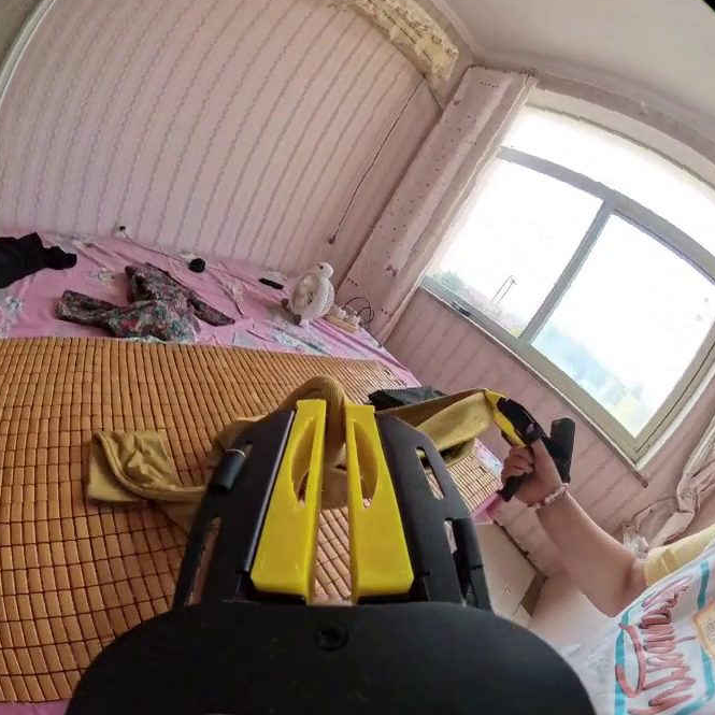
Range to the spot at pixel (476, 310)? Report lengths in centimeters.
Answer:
As far as I can tell, the spot at pixel (476, 310) is 212.1 cm from the camera.
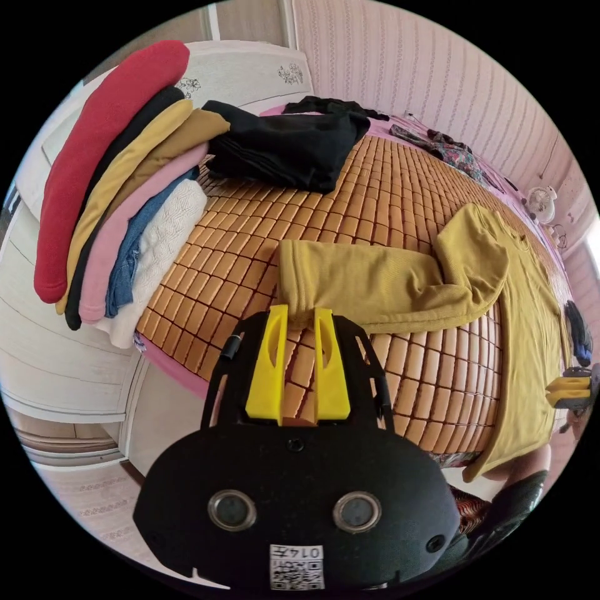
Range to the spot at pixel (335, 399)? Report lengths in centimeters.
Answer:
As far as I can tell, the spot at pixel (335, 399) is 6.5 cm from the camera.
